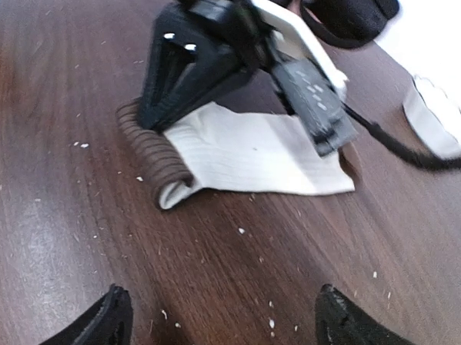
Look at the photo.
### Please report the distance between the fingertips and the cream-white ribbed fabric sock roll at pixel (235, 152).
11.5 cm

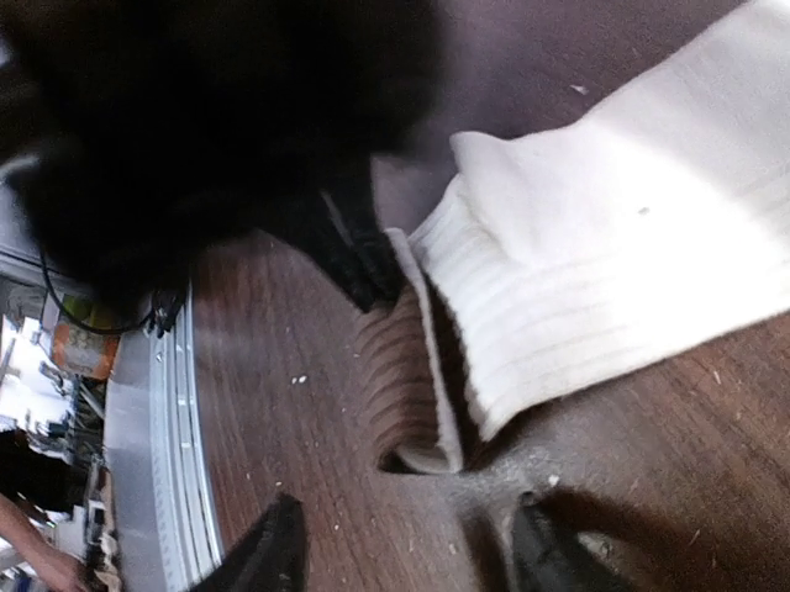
### Please report the distance between the fingertips and the cream-white ribbed fabric sock roll.
8.0 cm

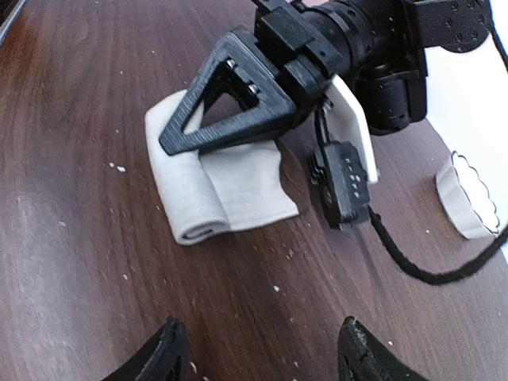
### Please report the distance between the fingertips and the cream-white ribbed fabric sock roll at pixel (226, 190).
9.9 cm

